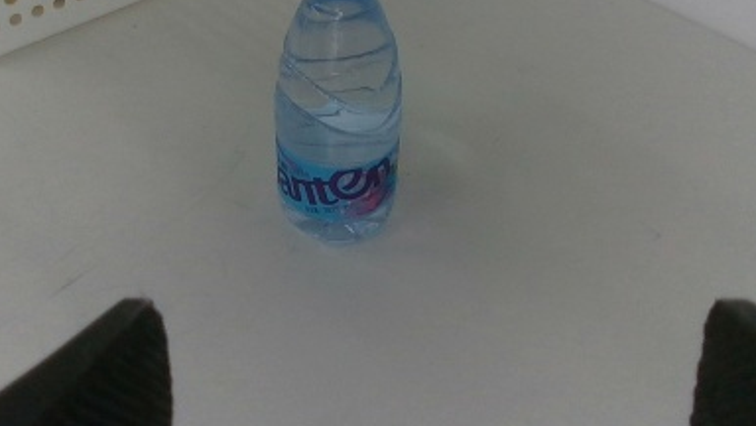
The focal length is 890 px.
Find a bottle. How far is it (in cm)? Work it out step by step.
Location: (337, 93)
Edge pixels: (276, 90), (400, 90)
Apparent span = 400 - 276 = 124 px
Real span ≈ 6.0 cm
Depth = focal length * real span / apparent span = 890 * 6.0 / 124 = 43.1 cm
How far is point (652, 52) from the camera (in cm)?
62.5
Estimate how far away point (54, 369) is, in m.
0.094
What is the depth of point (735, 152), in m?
0.544
